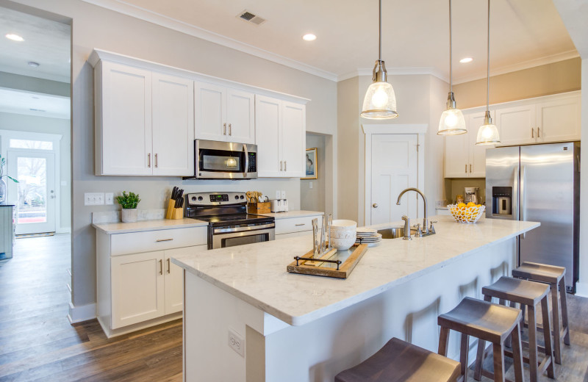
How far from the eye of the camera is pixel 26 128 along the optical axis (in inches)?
286

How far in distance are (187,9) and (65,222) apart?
280 inches

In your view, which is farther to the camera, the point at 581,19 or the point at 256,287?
the point at 581,19

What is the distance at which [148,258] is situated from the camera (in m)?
2.64

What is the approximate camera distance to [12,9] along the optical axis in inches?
104

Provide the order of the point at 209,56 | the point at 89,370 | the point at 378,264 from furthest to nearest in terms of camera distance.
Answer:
the point at 209,56 > the point at 89,370 > the point at 378,264

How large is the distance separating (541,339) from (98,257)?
3.68 metres

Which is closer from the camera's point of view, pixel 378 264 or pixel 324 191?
pixel 378 264

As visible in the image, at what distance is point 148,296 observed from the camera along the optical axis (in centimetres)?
266

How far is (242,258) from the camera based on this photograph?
1.51 metres

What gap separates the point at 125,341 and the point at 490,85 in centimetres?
546

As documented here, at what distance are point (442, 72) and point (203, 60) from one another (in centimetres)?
341

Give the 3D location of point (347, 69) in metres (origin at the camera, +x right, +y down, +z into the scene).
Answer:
(0.76, -1.73, 4.64)

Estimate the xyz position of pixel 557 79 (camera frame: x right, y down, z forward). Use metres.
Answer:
(3.36, -1.42, 4.17)

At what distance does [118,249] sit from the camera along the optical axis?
2.51 meters

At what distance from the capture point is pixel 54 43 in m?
3.81

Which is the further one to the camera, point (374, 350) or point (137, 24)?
point (137, 24)

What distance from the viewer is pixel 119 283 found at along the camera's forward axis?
2527mm

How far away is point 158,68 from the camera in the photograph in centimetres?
294

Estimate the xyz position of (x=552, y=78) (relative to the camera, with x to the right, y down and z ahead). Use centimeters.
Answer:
(333, -146, 421)

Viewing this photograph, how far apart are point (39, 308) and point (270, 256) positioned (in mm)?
2956

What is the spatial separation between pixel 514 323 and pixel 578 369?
1.14m

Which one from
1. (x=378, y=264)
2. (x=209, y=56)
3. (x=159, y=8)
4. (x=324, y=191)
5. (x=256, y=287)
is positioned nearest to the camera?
(x=256, y=287)
